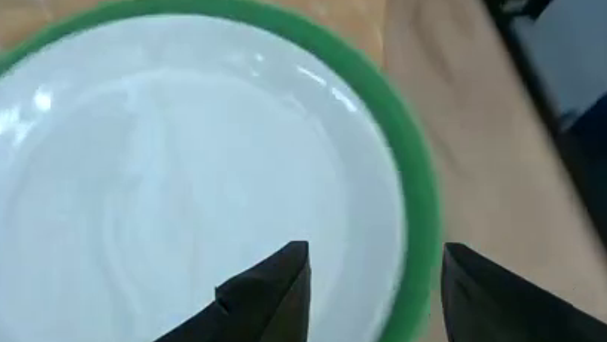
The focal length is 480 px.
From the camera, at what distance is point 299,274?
8.7 cm

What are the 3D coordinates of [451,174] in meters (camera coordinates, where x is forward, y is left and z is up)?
(0.321, -0.100, -0.003)

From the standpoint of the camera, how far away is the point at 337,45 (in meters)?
0.277

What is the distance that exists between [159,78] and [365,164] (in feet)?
0.418

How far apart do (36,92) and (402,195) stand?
0.203 meters

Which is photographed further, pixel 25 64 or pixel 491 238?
pixel 491 238

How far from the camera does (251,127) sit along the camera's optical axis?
27.2 cm

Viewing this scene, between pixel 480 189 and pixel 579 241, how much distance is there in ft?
0.239

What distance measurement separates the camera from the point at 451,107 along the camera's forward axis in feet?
1.133

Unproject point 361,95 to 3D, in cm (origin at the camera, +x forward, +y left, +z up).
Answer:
(27.0, -3.3, 4.2)

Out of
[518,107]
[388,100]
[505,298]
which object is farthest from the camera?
[518,107]

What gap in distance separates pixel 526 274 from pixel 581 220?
60mm

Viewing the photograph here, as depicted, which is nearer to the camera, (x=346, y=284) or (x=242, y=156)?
(x=346, y=284)

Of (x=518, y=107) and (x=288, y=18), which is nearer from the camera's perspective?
(x=288, y=18)

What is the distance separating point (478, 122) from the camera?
0.342 meters

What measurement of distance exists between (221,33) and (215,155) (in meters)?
0.070

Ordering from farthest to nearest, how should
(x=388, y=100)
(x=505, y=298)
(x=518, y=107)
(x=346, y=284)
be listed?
(x=518, y=107) → (x=388, y=100) → (x=346, y=284) → (x=505, y=298)

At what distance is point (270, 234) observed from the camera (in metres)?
0.253

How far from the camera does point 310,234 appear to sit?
24.8 centimetres

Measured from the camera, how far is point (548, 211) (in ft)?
1.038

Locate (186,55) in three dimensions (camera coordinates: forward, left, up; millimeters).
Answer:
(278, 67, 66)

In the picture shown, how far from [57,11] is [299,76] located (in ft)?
0.548

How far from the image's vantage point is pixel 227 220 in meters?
0.257
